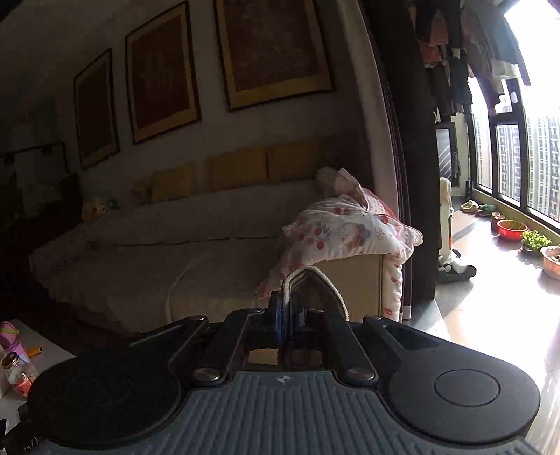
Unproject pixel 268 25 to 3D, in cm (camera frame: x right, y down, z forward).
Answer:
(-9.7, -138.0, 128.4)

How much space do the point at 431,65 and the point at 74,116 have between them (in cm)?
360.4

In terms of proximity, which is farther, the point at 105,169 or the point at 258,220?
the point at 105,169

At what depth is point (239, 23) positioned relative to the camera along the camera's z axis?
1.314m

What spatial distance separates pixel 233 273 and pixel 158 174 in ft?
3.942

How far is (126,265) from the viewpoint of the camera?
138.7 cm

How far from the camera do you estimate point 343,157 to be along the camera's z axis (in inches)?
49.98

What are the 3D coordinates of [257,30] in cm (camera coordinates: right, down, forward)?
(-17.1, -135.4, 131.3)

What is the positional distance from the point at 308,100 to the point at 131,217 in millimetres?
1549

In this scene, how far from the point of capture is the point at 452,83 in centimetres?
164.4

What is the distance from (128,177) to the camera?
1919mm

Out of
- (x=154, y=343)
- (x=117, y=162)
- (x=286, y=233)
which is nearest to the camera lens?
(x=154, y=343)

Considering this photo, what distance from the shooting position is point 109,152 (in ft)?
6.253

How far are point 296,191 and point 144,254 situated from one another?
103.6cm

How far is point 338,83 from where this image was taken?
1325 mm

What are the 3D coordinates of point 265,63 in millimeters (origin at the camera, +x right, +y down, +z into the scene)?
(-114, -1097, 1387)

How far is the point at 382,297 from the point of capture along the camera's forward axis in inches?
32.61

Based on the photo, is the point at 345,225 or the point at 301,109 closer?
the point at 345,225

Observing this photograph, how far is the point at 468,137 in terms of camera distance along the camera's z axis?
9.566ft

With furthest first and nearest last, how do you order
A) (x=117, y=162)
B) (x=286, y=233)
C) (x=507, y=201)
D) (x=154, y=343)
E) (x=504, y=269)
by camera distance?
(x=507, y=201) → (x=117, y=162) → (x=504, y=269) → (x=286, y=233) → (x=154, y=343)

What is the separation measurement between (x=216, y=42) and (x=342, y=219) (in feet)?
5.173

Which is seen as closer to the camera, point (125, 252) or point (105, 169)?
point (125, 252)

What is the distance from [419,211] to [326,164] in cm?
53.4
